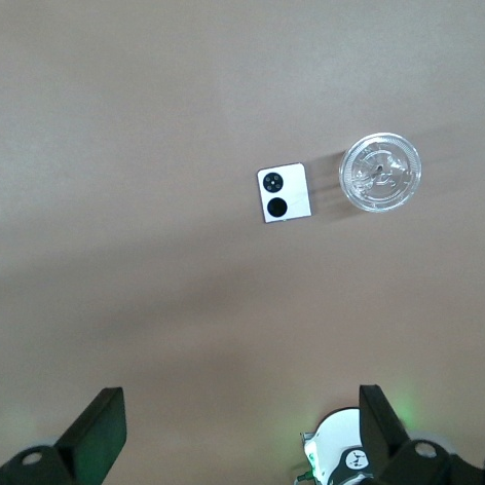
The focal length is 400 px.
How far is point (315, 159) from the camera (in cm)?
62.2
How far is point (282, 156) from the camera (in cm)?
62.4
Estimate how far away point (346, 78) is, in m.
0.589
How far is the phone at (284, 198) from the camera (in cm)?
63.8
